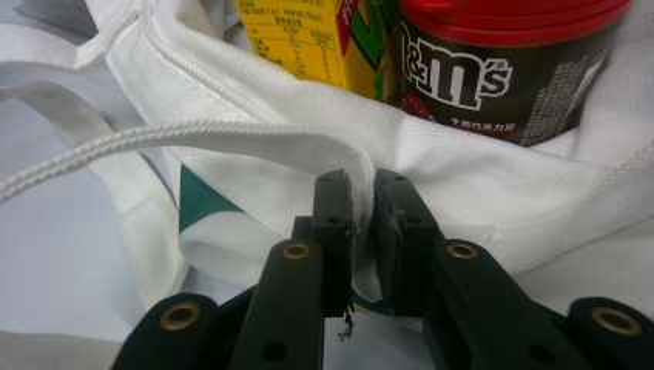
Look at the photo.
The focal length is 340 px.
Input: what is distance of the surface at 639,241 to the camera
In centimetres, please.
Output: 8.7 centimeters
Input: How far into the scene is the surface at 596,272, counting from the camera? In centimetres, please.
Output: 8.8 centimeters
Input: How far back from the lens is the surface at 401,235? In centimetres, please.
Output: 7.2 centimeters
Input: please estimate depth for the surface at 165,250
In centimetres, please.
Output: 13.5 centimeters
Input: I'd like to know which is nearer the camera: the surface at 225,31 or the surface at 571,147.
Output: the surface at 571,147
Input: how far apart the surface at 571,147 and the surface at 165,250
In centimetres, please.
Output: 15.6 centimeters
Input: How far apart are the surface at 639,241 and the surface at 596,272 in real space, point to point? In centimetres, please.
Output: 1.3 centimeters
